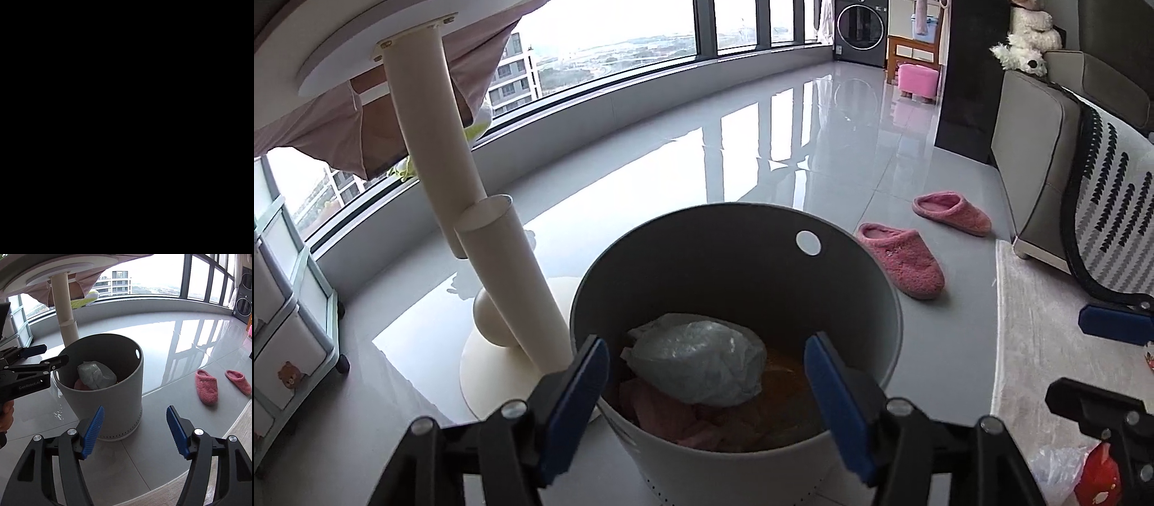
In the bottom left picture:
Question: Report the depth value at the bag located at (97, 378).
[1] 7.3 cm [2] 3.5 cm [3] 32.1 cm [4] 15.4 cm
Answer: 3

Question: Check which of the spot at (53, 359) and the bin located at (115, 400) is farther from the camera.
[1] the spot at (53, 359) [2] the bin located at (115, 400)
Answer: 2

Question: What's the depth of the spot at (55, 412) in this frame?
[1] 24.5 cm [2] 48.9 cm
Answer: 2

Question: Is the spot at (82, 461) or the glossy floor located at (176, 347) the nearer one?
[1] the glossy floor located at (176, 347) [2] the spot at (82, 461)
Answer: 2

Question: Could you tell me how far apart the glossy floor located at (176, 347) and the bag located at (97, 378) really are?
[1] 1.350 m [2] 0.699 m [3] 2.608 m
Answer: 2

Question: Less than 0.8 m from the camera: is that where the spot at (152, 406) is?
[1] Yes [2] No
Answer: 1

